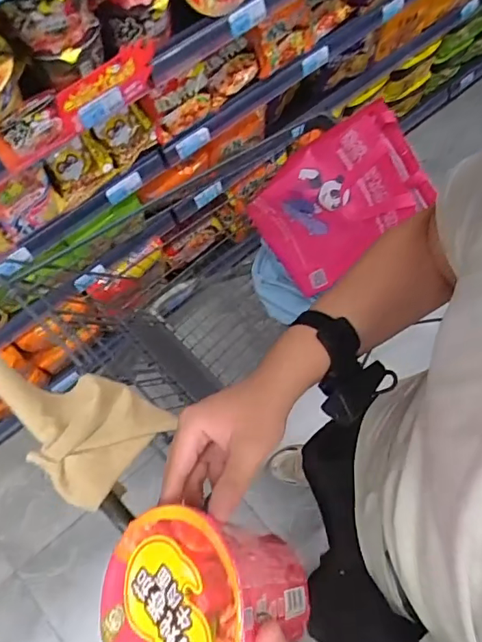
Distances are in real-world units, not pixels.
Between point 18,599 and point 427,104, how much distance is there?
6.582ft

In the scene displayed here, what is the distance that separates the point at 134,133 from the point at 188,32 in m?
0.253

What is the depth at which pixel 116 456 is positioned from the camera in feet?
2.237

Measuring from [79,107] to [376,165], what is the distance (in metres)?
0.521

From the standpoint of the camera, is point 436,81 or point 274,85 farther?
point 436,81

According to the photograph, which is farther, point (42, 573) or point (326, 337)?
point (42, 573)

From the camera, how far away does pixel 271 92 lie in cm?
113.7

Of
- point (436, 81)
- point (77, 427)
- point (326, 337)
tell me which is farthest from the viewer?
point (436, 81)

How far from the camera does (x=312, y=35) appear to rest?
1.089 meters

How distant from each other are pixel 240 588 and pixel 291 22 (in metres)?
1.046

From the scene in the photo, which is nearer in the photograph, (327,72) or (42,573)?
(327,72)

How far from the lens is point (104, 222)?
108.9cm

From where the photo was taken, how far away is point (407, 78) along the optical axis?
1.490 m

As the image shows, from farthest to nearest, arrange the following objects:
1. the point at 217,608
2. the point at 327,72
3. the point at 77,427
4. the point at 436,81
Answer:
the point at 436,81 > the point at 327,72 > the point at 77,427 > the point at 217,608

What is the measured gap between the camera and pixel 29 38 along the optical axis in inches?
27.54

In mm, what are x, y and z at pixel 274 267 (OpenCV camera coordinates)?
(77, -125, 1187)

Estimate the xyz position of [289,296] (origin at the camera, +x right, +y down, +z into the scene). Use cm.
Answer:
(11.3, -5.6, 117.9)

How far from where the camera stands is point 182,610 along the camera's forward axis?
340mm

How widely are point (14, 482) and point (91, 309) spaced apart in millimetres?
659

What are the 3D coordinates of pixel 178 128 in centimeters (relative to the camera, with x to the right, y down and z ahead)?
(-12.7, -39.2, 103.3)

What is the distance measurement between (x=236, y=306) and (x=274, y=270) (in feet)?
0.649

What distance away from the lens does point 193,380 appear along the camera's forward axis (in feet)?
3.862

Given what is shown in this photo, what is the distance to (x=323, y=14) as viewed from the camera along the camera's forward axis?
3.519 ft
